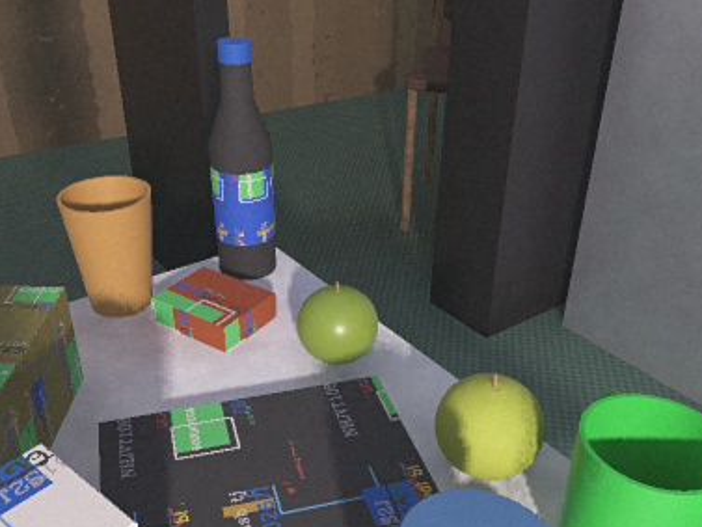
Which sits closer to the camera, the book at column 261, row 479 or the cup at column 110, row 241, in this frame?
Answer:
the book
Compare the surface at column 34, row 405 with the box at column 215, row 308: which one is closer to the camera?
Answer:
the surface at column 34, row 405
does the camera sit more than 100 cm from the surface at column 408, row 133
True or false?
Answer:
true
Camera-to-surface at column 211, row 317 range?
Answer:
67.0 cm
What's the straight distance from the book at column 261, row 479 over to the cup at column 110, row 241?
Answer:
27.0 cm
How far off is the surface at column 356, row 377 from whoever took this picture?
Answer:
64.3 cm
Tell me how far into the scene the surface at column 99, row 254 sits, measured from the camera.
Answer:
67.4 cm
